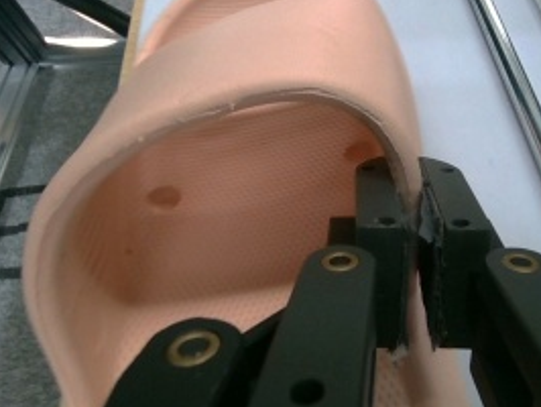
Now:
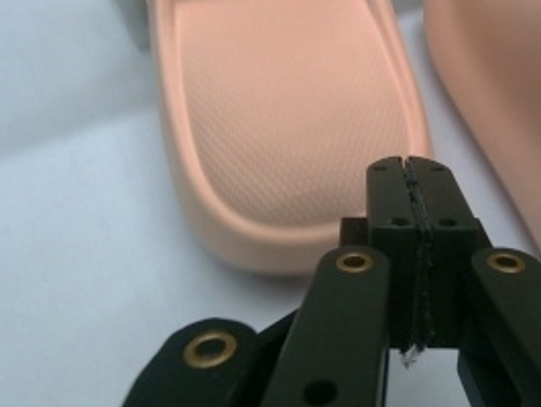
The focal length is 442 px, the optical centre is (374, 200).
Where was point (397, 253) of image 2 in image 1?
on the gripper
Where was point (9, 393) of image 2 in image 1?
out of view
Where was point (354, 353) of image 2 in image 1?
on the gripper
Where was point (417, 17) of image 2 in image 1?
out of view
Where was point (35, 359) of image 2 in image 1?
out of view
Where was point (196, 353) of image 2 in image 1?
on the gripper
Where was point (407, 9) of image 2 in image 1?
out of view
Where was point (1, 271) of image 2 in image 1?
out of view
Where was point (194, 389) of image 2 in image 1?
on the gripper
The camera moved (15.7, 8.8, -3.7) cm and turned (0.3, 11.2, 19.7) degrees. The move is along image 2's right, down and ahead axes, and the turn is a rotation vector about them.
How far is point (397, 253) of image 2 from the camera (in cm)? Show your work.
In image 1: it moves with the camera, so can't triangulate
Depth: about 8.1 cm
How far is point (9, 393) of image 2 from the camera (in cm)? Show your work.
In image 1: out of view, so can't triangulate
Depth: about 12.2 cm
